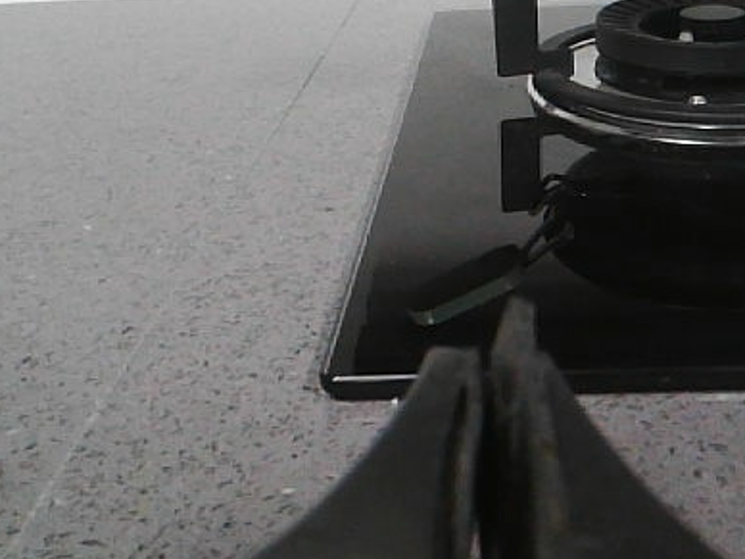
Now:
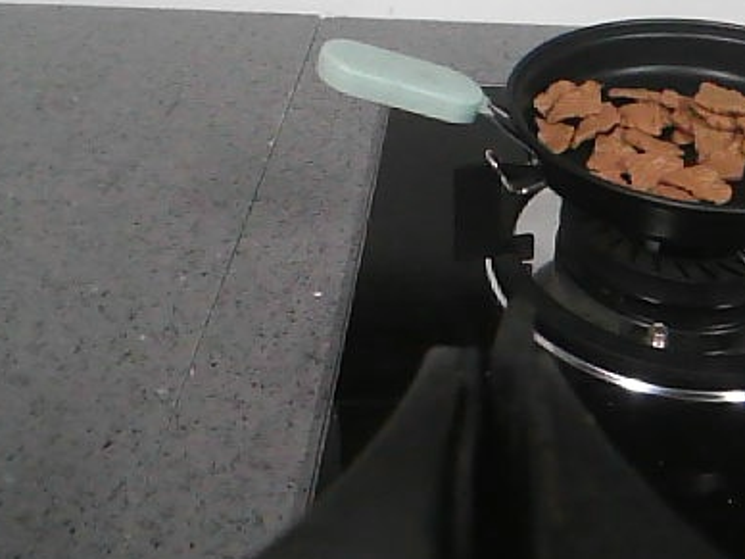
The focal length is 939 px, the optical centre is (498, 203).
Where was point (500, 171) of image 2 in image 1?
out of view
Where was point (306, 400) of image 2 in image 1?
[364, 173]
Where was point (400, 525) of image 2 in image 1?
on the gripper
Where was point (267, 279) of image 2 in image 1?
[323, 118]
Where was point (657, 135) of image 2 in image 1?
out of view
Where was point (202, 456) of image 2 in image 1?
[269, 206]
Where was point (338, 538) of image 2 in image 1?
on the gripper
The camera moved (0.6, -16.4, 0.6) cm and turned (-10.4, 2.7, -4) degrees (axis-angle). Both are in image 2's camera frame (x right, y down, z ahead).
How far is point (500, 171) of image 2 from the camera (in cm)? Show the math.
Match in image 1: out of view, so can't triangulate
Depth ≈ 39.1 cm
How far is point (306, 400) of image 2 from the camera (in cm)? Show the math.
Match in image 1: (364, 173)
Lens distortion: small
With the camera's turn undone = (364, 173) rotated by (10.4, -2.7, 4) degrees = (323, -13)
Disparity in y = -13 − 400 = -413 px
Pixels from centre = -13 − 203 = -216 px
Depth = (focal length × move down − pixels from centre × move ahead) / disparity = (939 × (-16.4) − (-216) × 0.6) / (-413) = (-15399.6 − (-129.6)) / (-413) = -15270 / (-413) = 37.0 cm
